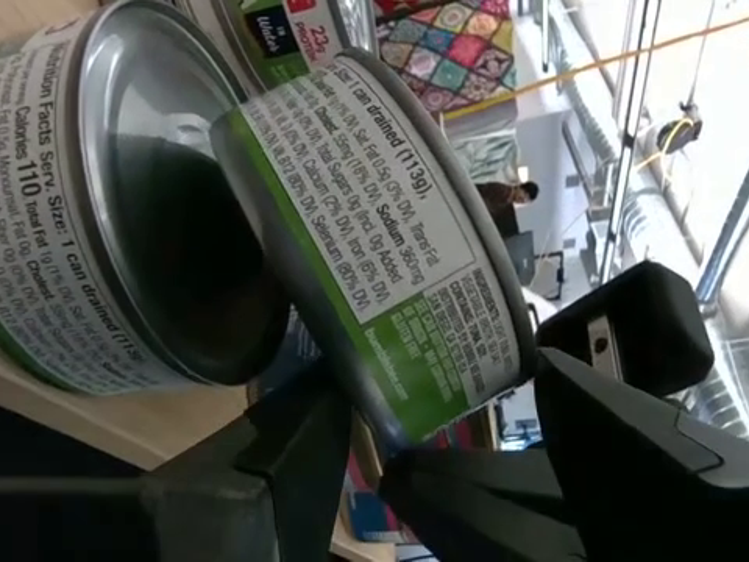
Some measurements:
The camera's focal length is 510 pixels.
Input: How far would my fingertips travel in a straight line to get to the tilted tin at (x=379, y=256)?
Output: 37 millimetres
